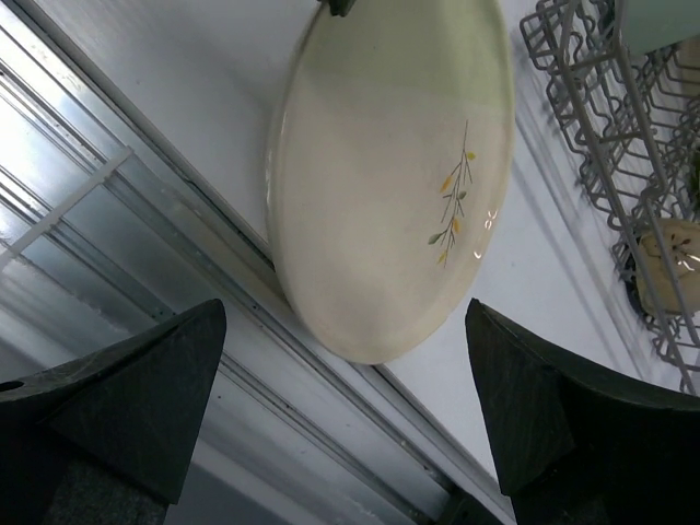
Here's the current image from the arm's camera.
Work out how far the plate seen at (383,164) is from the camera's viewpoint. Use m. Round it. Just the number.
0.22
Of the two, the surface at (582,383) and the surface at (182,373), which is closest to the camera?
surface at (582,383)
